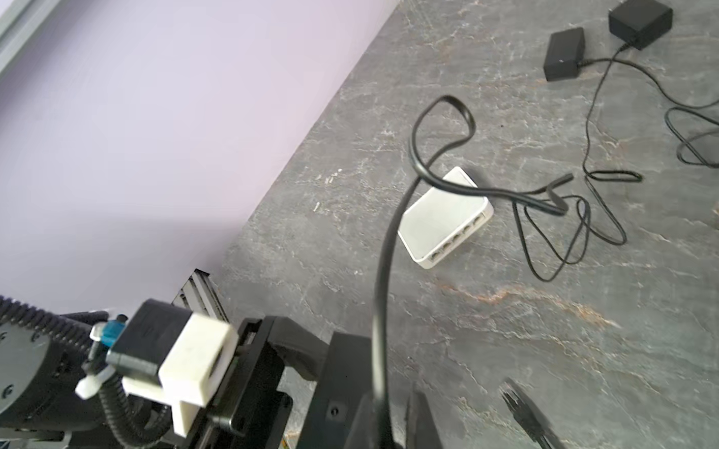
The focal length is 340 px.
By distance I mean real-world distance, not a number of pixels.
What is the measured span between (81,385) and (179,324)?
2.28 inches

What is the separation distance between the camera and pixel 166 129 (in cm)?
61.5

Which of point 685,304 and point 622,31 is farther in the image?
point 622,31

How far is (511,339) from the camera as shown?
30.6cm

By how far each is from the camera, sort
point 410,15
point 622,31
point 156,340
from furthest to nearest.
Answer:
1. point 410,15
2. point 622,31
3. point 156,340

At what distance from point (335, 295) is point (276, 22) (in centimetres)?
48.9

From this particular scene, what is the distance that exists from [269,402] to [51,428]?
12.1cm

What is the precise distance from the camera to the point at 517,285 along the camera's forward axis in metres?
0.322

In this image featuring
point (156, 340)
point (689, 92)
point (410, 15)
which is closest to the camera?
point (156, 340)

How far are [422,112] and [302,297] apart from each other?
0.305m

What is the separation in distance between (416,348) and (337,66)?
58.8 cm

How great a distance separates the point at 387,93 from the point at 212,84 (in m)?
0.308

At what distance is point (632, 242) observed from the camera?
0.275 m

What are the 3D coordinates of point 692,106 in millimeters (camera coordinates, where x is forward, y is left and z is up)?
(285, -305, 101)

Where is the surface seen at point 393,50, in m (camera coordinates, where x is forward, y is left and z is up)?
(0.640, -0.067, 0.308)

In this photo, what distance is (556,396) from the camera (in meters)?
0.267

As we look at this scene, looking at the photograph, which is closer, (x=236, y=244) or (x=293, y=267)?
(x=293, y=267)

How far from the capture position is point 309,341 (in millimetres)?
251

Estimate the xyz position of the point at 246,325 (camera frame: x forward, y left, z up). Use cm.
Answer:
(26.3, 8.2, -7.0)

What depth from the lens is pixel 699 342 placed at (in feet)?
0.738

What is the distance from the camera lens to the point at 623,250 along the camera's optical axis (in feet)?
0.910

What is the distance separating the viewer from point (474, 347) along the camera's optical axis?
0.324 m

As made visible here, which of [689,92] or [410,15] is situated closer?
[689,92]
